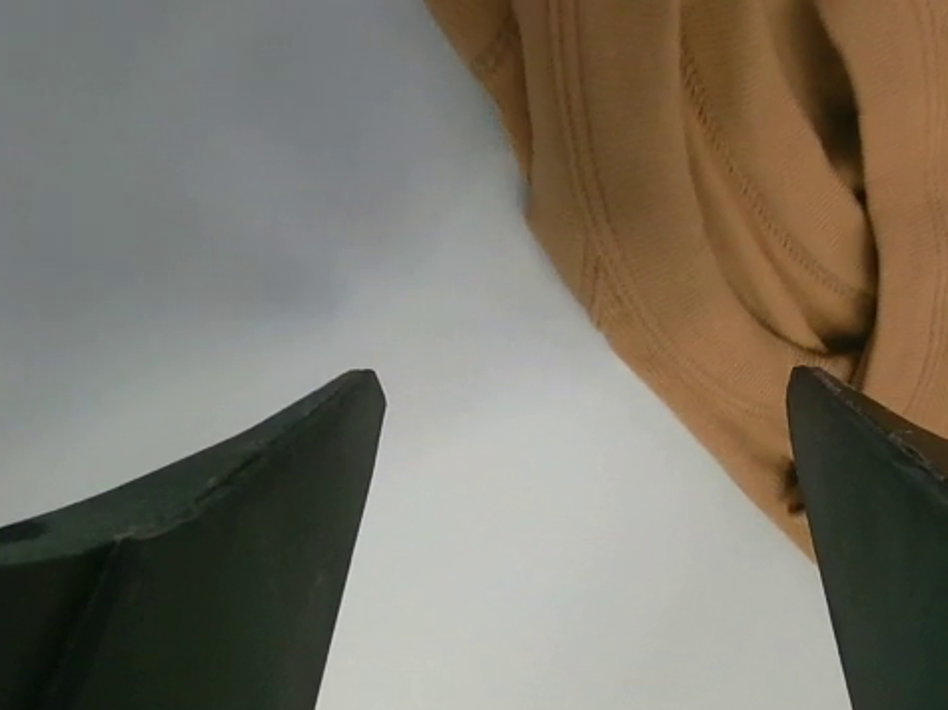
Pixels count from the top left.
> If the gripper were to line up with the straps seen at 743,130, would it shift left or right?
right
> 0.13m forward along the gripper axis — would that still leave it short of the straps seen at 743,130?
No
